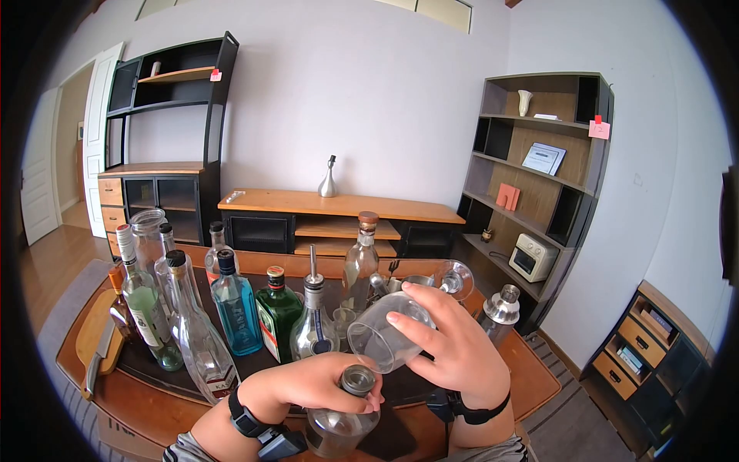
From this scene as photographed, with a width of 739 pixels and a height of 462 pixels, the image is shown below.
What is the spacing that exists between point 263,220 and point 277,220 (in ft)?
0.31

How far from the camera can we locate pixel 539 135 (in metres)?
1.54

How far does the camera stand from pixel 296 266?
75.4cm

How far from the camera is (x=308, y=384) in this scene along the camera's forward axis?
186mm

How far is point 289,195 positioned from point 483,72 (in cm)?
199.3

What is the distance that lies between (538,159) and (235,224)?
228.8 centimetres

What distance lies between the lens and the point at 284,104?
151.5 cm

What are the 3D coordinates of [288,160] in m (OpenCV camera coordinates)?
(-0.683, -0.487, 1.664)

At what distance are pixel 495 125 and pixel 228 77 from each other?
2.26 meters

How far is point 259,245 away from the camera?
144.1 centimetres

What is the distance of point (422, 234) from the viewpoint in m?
1.77

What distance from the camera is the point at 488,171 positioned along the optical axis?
7.122 ft

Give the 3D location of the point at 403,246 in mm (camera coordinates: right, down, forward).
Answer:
(190, 163, 1794)

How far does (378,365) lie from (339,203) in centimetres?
156.6

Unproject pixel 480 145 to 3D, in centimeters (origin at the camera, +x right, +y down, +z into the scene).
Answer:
(93.5, -73.0, 195.8)

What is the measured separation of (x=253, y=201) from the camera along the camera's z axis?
1.35 metres

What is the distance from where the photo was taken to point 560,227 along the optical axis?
159.3 centimetres

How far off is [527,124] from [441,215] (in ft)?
3.67
